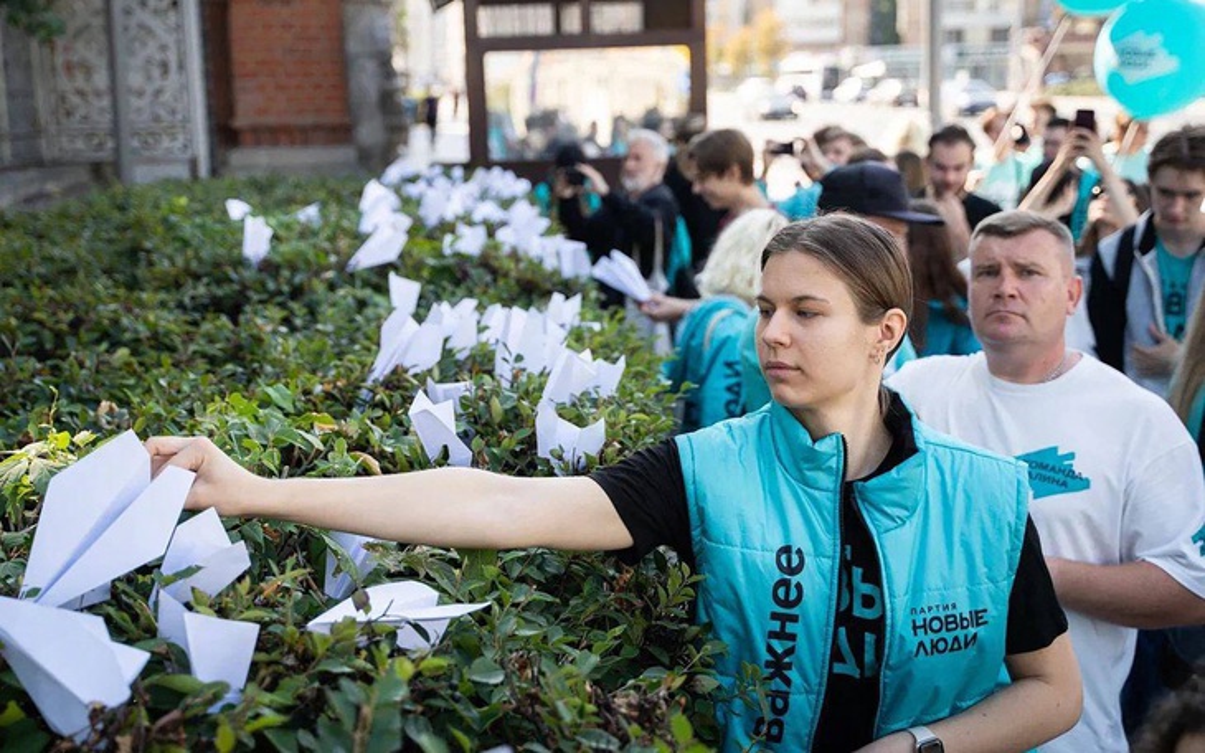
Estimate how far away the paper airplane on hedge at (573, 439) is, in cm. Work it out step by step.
Edge pixels: (535, 434), (605, 434)
Real size ≈ 14.0 cm
Size in the image = 605 - 535 = 70 px
Focal length ≈ 1390 px
Depth = focal length × real size / size in the image = 1390 × 14.0 / 70 = 278.0 cm
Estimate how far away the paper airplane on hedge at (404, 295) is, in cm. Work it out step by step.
Edge pixels: (390, 272), (412, 315)
Real size ≈ 14.0 cm
Size in the image = √((412 - 390)² + (315 - 272)²) = 48 px
Depth = focal length × real size / size in the image = 1390 × 14.0 / 48 = 405.4 cm
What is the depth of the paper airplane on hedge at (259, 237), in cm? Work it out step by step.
Edge pixels: (259, 215), (255, 265)
Real size ≈ 19.3 cm
Size in the image = √((259 - 255)² + (265 - 215)²) = 50 px
Depth = focal length × real size / size in the image = 1390 × 19.3 / 50 = 536.5 cm
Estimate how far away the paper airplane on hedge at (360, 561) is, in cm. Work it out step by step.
Edge pixels: (341, 533), (341, 600)
Real size ≈ 10.4 cm
Size in the image = 600 - 533 = 67 px
Depth = focal length × real size / size in the image = 1390 × 10.4 / 67 = 215.8 cm
